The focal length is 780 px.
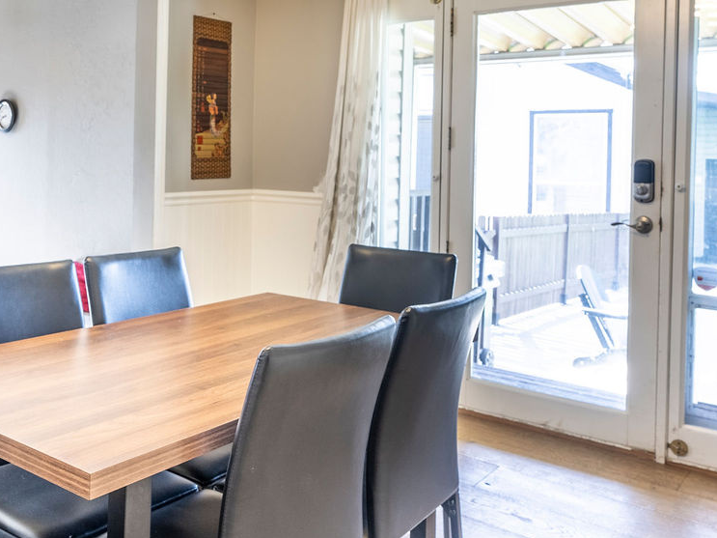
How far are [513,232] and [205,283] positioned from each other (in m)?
1.70

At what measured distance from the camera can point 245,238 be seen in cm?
465

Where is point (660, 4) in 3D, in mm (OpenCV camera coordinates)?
(1225, -1135, 3385)

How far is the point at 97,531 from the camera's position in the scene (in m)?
1.76

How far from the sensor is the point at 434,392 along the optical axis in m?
1.88

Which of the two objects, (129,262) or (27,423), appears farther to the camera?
(129,262)

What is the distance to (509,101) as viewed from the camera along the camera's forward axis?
380 centimetres

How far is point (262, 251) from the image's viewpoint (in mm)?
4650

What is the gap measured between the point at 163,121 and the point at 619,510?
104 inches

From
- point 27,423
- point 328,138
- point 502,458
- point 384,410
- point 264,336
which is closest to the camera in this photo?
point 27,423

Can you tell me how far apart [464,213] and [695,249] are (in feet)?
3.24

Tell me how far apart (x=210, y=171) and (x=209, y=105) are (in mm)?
375

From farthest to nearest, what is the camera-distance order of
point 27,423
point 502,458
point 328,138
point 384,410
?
point 328,138
point 502,458
point 384,410
point 27,423

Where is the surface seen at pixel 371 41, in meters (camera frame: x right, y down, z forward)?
(0.04, -1.21, 4.00)

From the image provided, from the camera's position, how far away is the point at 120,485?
120cm

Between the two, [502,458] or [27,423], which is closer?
[27,423]

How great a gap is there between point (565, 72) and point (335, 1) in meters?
1.34

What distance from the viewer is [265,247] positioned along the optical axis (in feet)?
15.2

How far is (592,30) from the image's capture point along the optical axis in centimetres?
357

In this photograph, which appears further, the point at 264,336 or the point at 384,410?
the point at 264,336

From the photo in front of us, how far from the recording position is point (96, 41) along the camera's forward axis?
4.14 meters

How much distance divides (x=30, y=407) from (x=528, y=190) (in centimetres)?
282

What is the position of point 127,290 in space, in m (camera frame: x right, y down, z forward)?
(-0.77, 0.06, 2.47)
